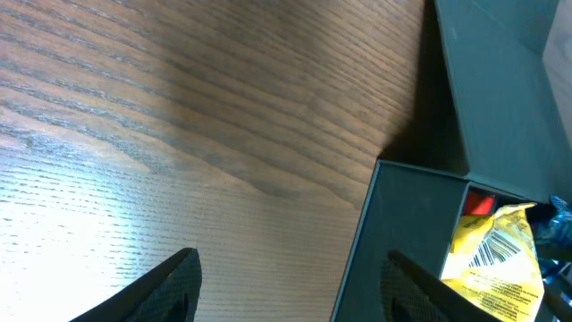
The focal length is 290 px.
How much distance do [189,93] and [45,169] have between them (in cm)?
8.7

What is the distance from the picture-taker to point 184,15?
170mm

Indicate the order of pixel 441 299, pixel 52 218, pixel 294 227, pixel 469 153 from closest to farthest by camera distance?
pixel 441 299 → pixel 52 218 → pixel 469 153 → pixel 294 227

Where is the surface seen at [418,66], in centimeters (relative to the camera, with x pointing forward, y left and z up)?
(25.7, -11.6, 8.4)

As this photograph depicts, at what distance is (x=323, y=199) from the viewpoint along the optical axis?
235mm

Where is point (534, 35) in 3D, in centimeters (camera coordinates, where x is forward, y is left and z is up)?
(32.6, -28.0, 14.2)

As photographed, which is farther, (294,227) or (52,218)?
(294,227)

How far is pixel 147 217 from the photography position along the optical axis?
0.180 metres

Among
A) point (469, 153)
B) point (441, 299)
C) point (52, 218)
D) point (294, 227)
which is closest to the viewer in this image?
point (441, 299)

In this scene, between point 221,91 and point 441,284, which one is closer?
point 441,284

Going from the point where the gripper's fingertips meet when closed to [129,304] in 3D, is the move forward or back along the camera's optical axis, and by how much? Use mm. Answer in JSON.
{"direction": "back", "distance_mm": 36}

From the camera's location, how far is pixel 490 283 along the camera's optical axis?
207mm

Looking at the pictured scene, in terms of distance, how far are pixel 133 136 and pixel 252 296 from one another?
0.144 meters

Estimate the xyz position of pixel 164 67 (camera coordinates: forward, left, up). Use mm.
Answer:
(170, 73, 55)

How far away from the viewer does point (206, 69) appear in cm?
18.1

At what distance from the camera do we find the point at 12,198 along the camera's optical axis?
0.492 feet

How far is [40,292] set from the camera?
0.532 feet

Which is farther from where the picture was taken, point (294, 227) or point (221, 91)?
point (294, 227)

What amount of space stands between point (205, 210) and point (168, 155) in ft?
0.144

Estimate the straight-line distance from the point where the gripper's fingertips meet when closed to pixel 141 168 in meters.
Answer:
0.121

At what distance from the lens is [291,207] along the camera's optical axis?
0.734 ft

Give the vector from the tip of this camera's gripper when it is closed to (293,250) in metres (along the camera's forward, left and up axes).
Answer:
(0.136, -0.005, -0.038)

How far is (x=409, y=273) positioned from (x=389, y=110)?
0.648 ft

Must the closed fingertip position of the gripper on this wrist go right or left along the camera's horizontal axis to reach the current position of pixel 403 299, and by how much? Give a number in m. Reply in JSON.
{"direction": "right", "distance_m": 0.032}

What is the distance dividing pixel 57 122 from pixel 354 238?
227 mm

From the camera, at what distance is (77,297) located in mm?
170

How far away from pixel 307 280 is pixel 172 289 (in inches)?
7.23
